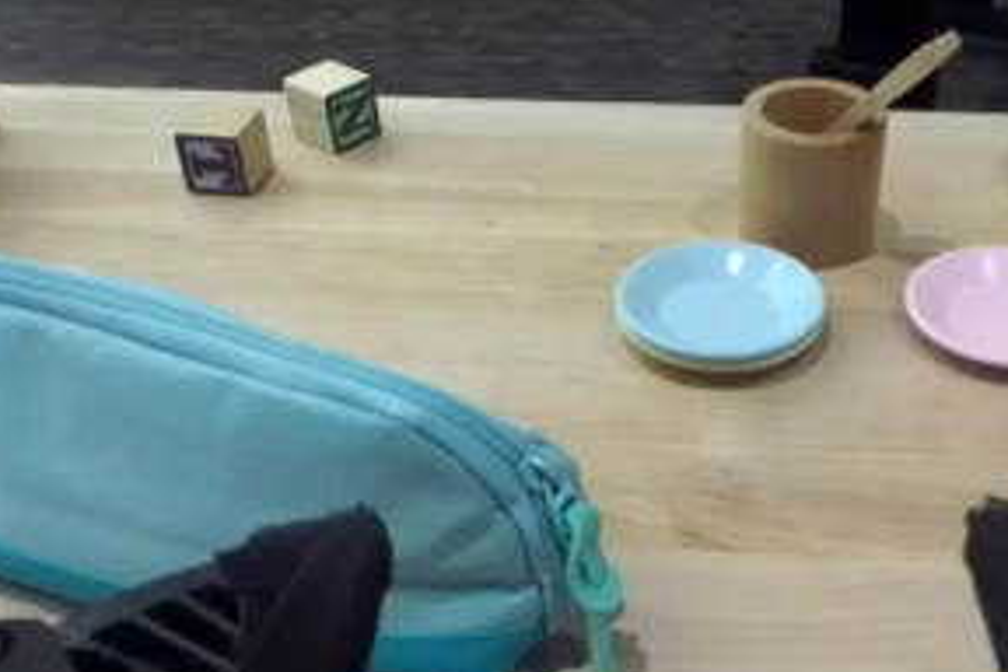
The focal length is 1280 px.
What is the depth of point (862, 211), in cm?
51.7
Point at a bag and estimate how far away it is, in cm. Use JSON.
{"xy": [106, 428], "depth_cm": 34.1}
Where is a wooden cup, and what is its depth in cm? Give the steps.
Pixel: (806, 166)
Edge pixels: (744, 170), (880, 176)
Apparent span = sqrt((880 - 744)^2 + (176 - 170)^2) = 136 px
Actual span ≈ 5.4 cm
Distance from the camera = focal length * actual span / apparent span = 1280 * 5.4 / 136 = 50.8 cm
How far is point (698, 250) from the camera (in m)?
0.51
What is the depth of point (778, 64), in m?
2.73
